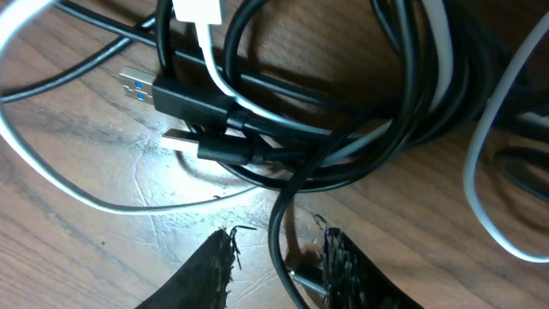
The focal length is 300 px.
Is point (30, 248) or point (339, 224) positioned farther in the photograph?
point (30, 248)

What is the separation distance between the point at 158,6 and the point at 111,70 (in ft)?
0.123

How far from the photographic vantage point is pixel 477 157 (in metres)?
0.111

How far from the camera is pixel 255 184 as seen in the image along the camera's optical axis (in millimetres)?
123

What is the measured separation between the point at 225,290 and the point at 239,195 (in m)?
0.048

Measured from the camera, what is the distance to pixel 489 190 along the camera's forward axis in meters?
0.118

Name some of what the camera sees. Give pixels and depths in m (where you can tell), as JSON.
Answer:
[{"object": "white cable", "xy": [107, 204]}, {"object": "black USB plug", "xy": [185, 99], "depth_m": 0.105}, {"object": "white plug", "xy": [194, 4]}]

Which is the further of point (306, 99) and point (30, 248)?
point (30, 248)

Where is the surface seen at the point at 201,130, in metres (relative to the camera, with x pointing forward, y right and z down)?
(0.116, -0.028, -0.009)

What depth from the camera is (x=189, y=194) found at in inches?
5.29

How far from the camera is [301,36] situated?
0.353ft

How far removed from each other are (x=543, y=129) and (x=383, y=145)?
0.175 feet

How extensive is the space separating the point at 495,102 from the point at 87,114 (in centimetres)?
15.4

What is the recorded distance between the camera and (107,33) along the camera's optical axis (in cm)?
11.5

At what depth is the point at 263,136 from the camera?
0.119 metres

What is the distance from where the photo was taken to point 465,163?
11.3cm

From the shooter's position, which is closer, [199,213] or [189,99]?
[189,99]

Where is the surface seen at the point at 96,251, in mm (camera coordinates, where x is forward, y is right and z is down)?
(151, -90, 49)
